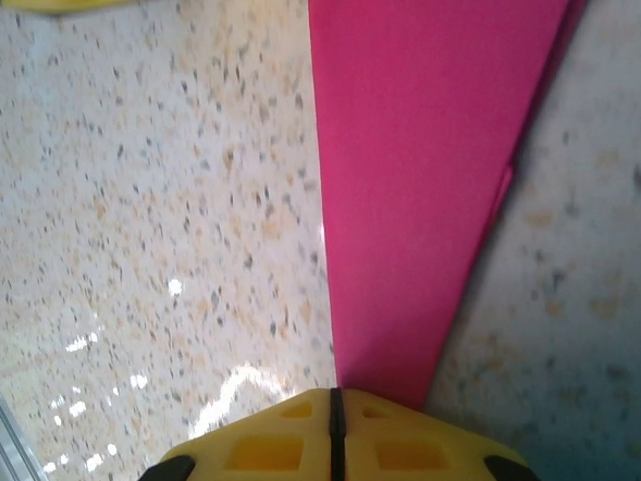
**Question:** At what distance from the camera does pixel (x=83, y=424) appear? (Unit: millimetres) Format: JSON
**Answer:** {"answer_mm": 179}

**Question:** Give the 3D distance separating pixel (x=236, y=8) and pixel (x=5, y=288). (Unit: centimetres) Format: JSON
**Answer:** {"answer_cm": 18.8}

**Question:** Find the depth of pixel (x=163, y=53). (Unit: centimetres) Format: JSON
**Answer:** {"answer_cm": 11.1}

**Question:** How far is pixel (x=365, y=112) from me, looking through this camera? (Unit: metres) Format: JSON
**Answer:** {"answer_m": 0.077}

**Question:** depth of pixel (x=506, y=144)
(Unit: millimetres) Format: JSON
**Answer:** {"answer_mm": 65}

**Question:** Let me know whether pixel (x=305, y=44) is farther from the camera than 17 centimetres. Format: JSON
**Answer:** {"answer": false}

